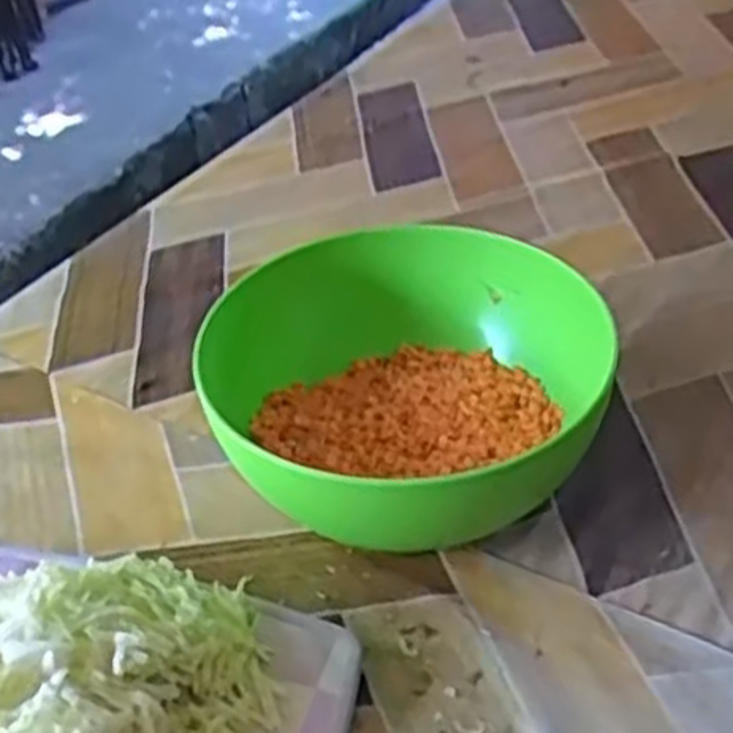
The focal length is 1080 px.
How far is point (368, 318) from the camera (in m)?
0.467
